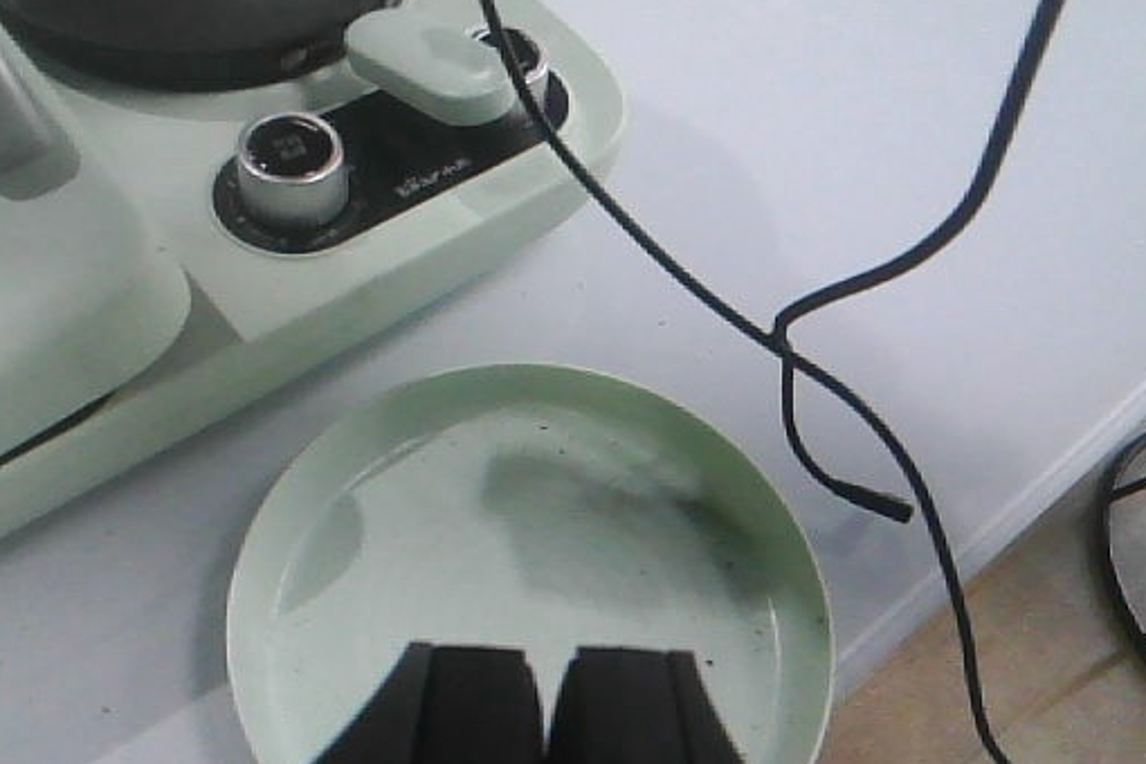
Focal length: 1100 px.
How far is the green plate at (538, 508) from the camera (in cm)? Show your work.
Physical size ~ 18.4 cm
Edges: (236, 568), (822, 592)
Apparent size = sqrt((822 - 236)**2 + (592 - 568)**2) = 586 px
Depth = focal length * physical size / apparent size = 1100 * 18.4 / 586 = 34.5 cm
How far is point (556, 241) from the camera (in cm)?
44.6
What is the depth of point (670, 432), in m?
0.39
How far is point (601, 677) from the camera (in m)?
0.10
